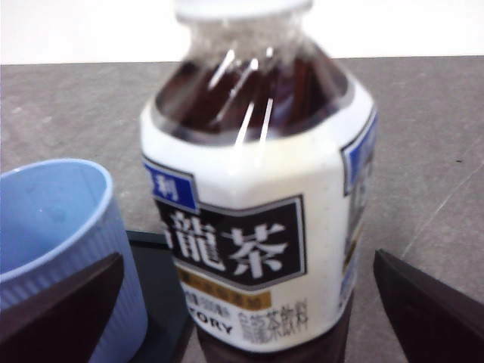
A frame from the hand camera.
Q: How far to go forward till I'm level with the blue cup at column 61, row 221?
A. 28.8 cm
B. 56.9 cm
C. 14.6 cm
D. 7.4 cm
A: D. 7.4 cm
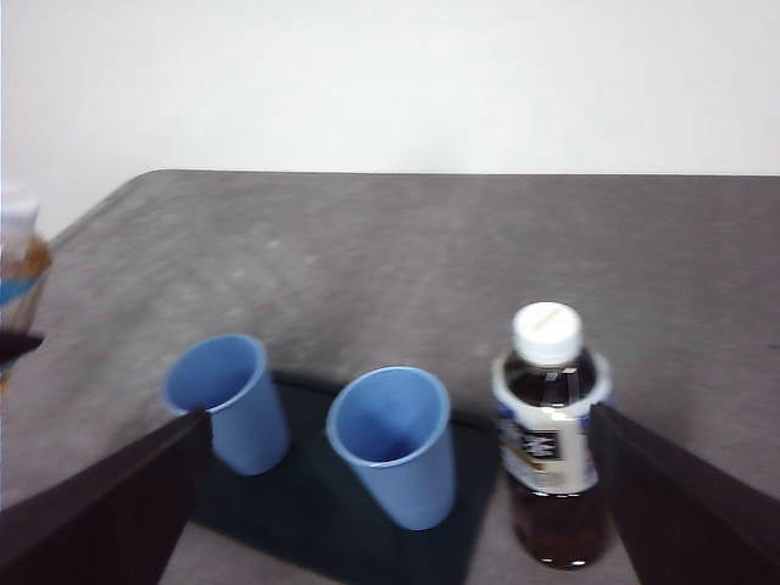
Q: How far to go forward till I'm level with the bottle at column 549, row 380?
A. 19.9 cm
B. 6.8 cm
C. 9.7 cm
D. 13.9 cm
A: D. 13.9 cm
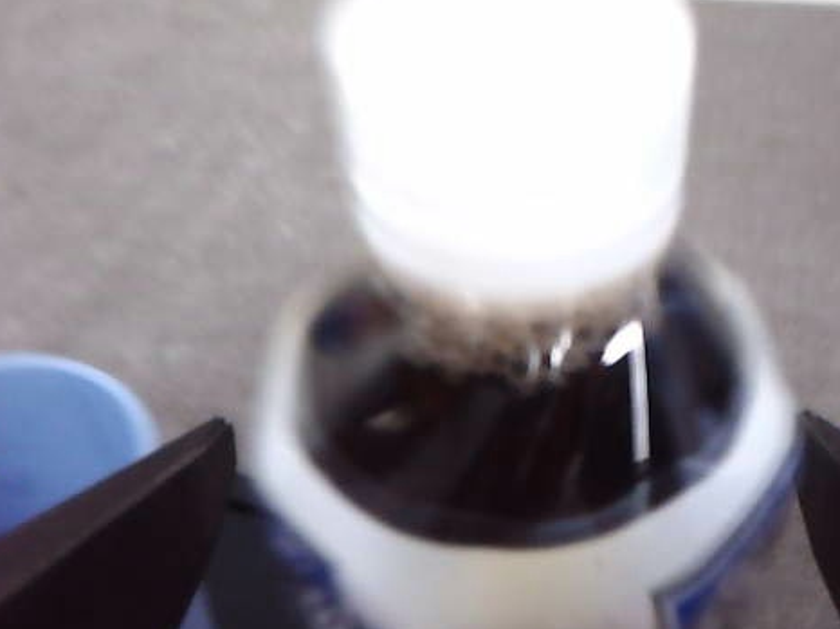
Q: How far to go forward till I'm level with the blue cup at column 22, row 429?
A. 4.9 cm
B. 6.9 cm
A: A. 4.9 cm
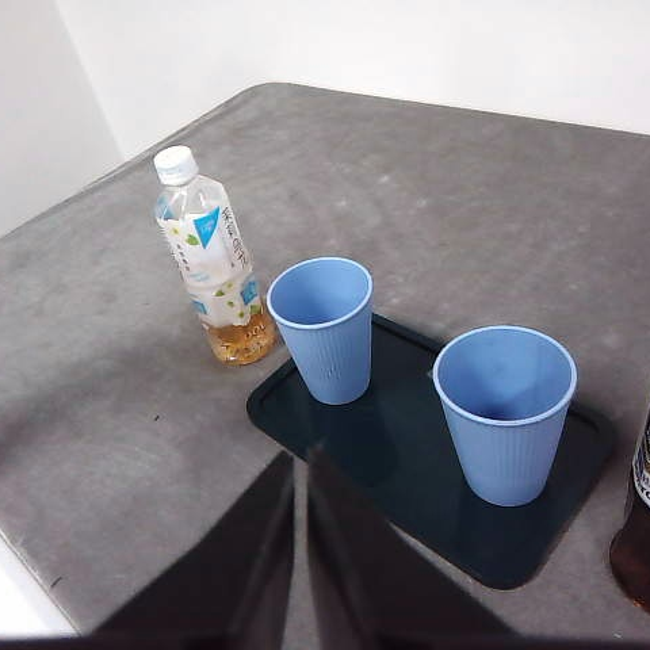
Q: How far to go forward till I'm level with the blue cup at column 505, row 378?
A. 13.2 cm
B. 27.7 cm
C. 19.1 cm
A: B. 27.7 cm
